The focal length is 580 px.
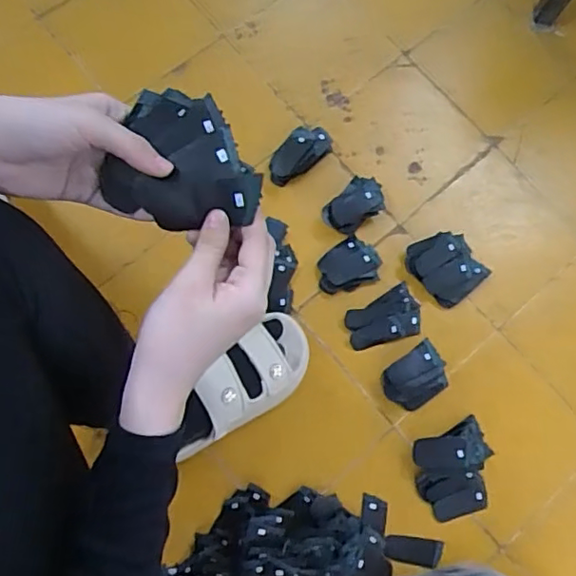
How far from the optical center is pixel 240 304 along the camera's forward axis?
364mm

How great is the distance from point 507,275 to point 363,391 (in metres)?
0.264

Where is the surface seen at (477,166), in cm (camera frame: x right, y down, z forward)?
(27.5, -17.6, 84.3)

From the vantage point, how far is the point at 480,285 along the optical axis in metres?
0.798

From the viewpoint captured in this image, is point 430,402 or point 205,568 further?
point 430,402

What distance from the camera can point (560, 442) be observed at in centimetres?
76.4

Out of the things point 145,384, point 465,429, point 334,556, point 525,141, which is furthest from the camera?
point 525,141

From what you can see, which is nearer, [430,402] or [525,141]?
[430,402]

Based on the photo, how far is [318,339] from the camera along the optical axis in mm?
781

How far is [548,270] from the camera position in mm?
825

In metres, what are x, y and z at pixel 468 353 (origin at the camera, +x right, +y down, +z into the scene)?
(0.244, 0.088, 0.786)

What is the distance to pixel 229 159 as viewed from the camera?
1.263 feet

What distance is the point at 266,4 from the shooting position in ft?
2.765

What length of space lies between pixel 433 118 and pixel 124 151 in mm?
605

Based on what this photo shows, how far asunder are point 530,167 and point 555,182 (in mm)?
44

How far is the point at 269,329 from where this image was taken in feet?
2.388

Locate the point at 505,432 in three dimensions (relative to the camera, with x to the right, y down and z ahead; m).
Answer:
(0.284, 0.190, 0.761)

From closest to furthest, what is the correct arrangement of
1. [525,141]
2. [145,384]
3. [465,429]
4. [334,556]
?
[145,384] < [334,556] < [465,429] < [525,141]

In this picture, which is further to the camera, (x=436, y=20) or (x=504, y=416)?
(x=436, y=20)

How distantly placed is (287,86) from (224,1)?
160 mm

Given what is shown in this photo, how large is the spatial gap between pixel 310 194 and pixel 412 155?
16.3 cm

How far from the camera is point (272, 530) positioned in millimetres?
684

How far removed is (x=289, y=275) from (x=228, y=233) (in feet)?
1.328
